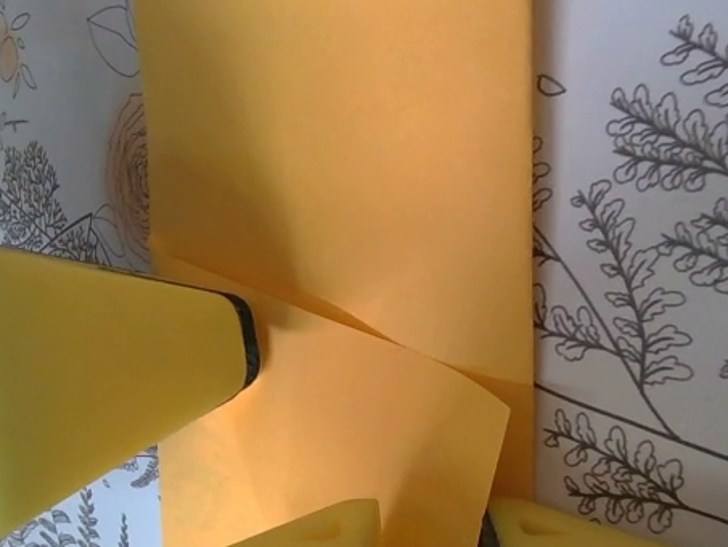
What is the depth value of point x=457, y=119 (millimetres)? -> That's 88mm.
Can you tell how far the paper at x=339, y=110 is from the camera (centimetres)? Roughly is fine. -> It's 10cm away.
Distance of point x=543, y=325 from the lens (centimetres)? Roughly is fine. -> Around 8cm.
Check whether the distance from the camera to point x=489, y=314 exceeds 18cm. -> no
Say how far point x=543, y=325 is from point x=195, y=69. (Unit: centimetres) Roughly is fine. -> The distance is about 8cm.
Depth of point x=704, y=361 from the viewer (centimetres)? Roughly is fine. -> 7cm or so.
